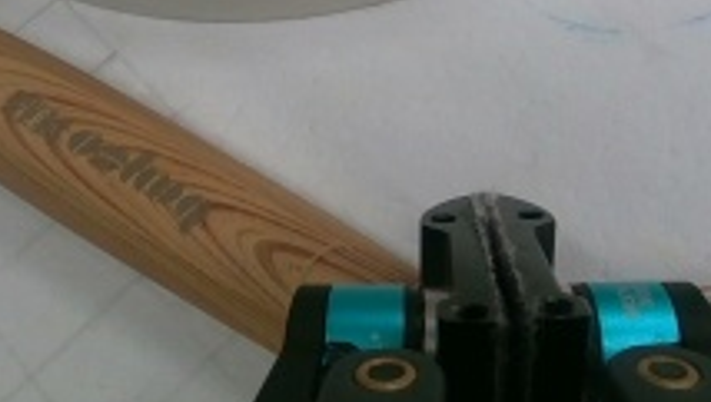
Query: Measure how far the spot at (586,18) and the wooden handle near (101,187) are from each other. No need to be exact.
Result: 9 centimeters
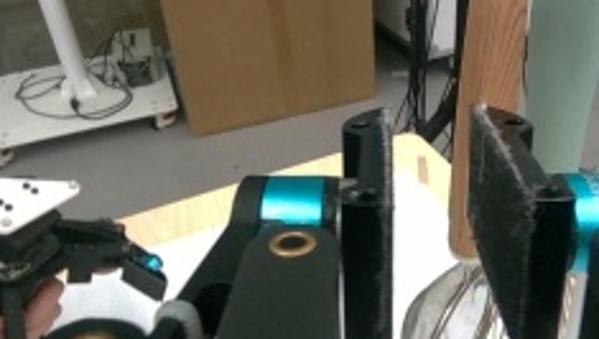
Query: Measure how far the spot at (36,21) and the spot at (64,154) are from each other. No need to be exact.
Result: 71 centimeters
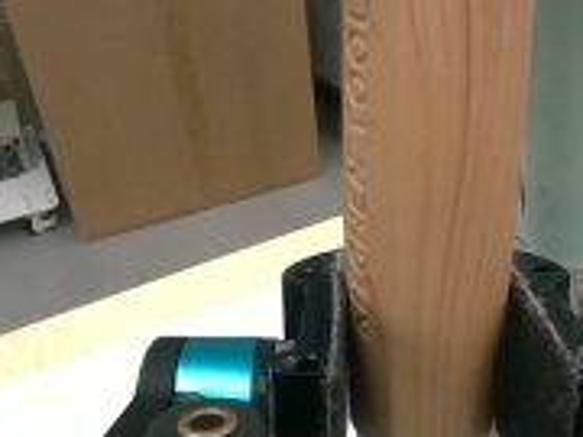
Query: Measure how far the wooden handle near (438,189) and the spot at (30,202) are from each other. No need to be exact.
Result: 215 centimeters
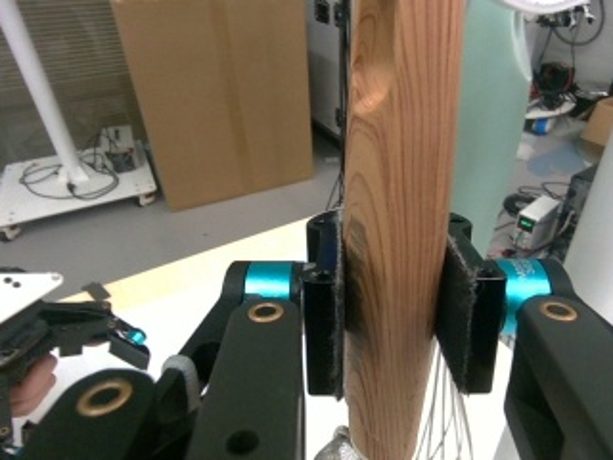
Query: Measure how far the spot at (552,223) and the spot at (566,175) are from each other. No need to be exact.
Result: 75 centimeters
